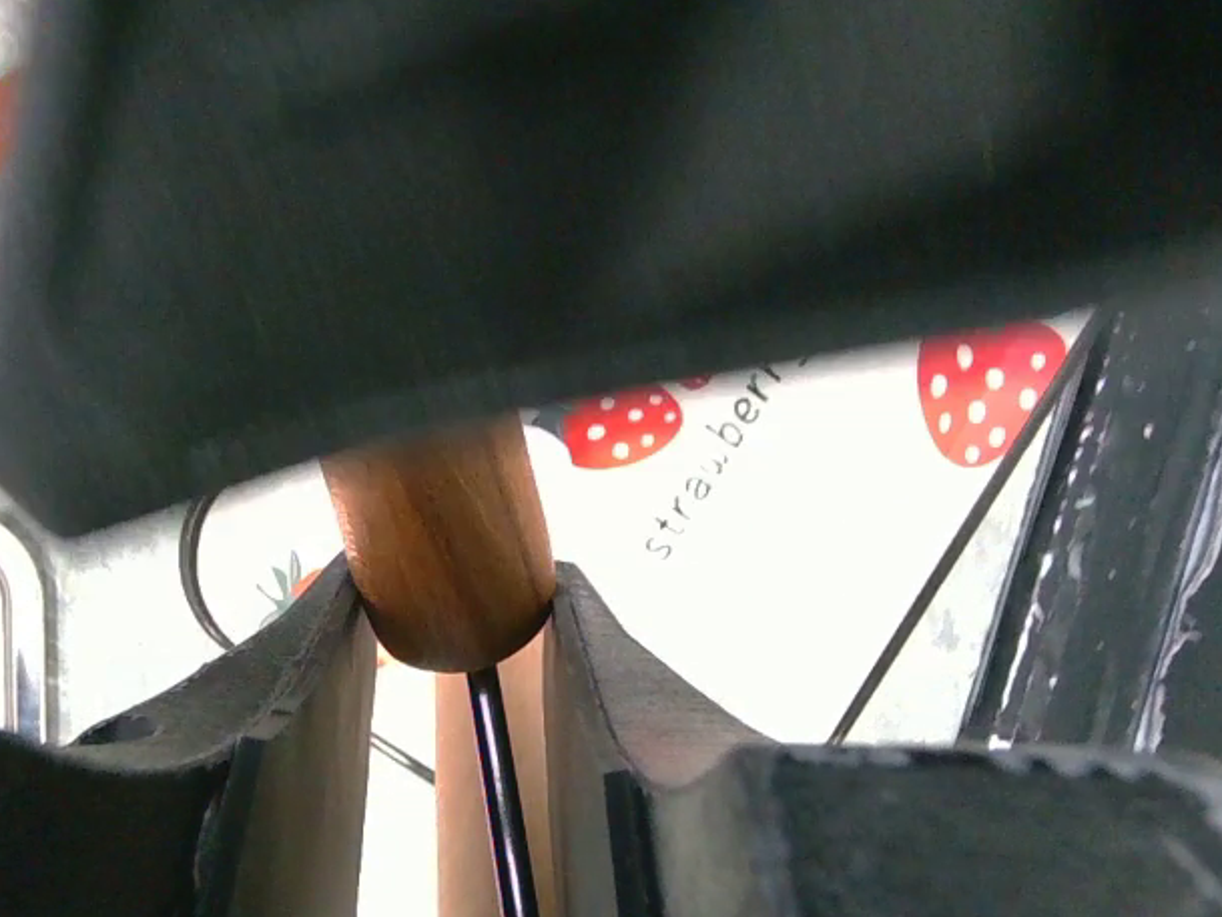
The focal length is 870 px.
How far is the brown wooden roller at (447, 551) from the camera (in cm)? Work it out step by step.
Physical span ≈ 2.7 cm
Edge pixels: (353, 575), (546, 527)
Span in pixels = √((546 - 353)² + (575 - 527)²) = 199 px
Distance = focal length · physical span / span in pixels = 870 · 2.7 / 199 = 11.8 cm
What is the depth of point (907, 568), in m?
0.365
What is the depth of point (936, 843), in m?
0.032
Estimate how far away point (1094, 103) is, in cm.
4.4
